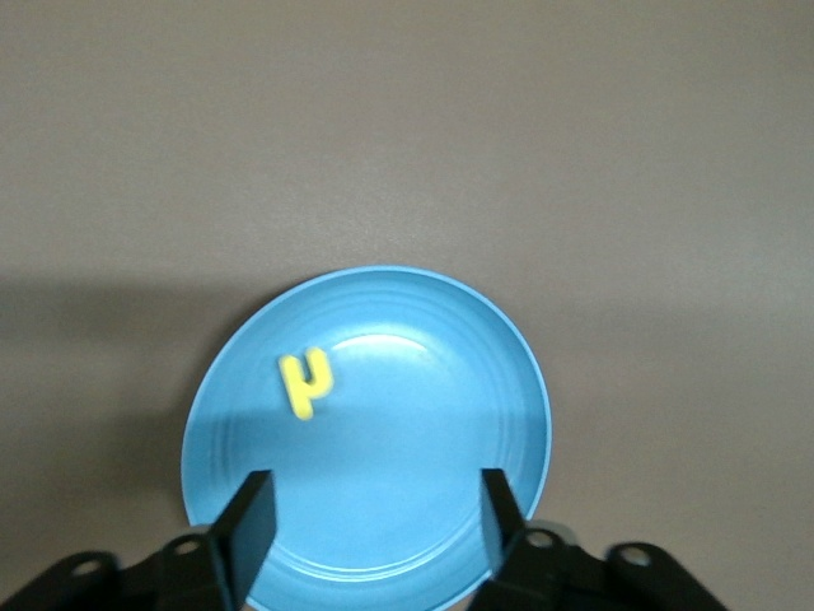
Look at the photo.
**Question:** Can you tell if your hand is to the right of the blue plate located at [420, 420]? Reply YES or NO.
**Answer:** NO

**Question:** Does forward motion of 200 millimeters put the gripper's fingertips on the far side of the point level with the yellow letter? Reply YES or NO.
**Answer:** YES

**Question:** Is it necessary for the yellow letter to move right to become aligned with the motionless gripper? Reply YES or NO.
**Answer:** YES

